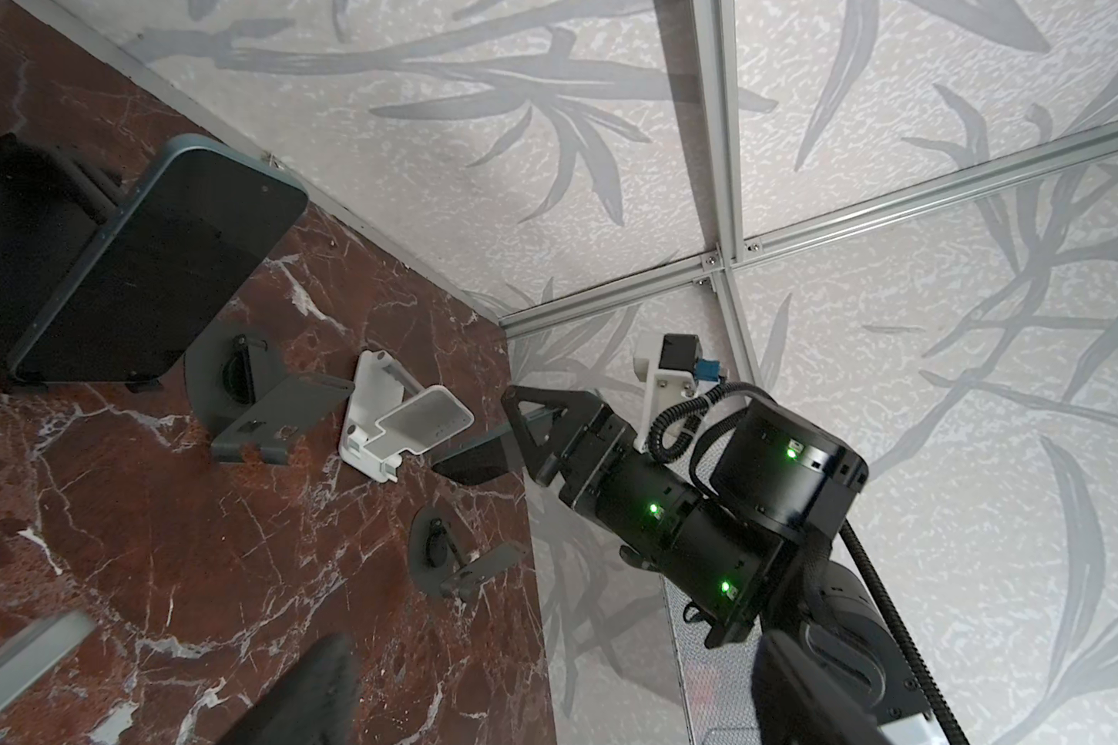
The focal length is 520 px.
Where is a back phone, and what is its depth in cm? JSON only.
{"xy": [209, 209], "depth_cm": 23.7}
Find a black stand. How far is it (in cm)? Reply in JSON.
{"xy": [256, 404], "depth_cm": 33.2}
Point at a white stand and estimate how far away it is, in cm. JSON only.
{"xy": [389, 427], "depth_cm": 45.7}
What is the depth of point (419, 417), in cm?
46.0
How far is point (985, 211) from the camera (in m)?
0.712
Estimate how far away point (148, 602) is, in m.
0.290
